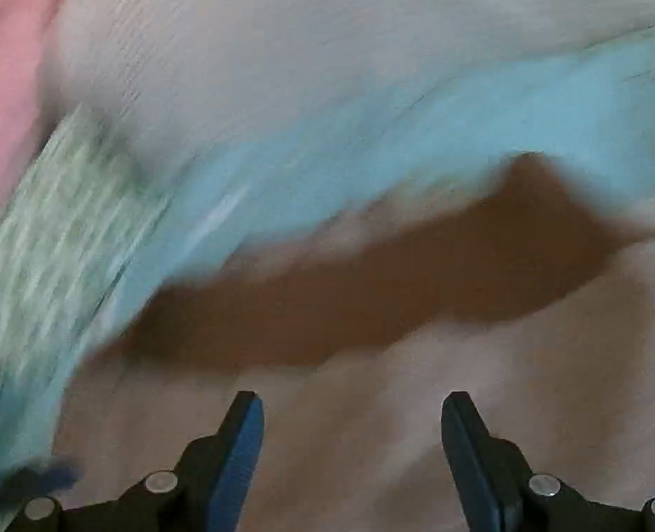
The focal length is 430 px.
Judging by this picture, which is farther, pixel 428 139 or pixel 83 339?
pixel 83 339

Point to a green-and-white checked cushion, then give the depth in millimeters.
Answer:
(53, 249), 465 millimeters

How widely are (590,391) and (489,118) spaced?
0.662 ft

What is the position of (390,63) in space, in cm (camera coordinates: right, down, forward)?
(5.7, -19.0, 37.0)

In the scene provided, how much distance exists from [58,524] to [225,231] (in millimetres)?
331

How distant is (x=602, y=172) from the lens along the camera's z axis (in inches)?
7.34

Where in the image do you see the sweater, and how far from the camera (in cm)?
(424,458), 15.1 cm

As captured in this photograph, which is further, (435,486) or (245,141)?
(245,141)

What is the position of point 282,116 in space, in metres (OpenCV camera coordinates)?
(-0.051, -0.167, 0.461)

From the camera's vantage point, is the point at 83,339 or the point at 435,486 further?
the point at 83,339

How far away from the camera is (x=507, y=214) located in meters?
0.20

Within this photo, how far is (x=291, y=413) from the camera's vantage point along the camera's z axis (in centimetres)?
19.8

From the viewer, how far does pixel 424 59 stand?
35.1cm

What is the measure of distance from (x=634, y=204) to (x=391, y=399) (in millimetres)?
146

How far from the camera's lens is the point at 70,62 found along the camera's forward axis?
0.49 metres

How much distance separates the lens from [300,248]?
0.29 metres

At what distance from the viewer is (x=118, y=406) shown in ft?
0.90

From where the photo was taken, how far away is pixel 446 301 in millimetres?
195

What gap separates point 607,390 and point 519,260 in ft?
0.25
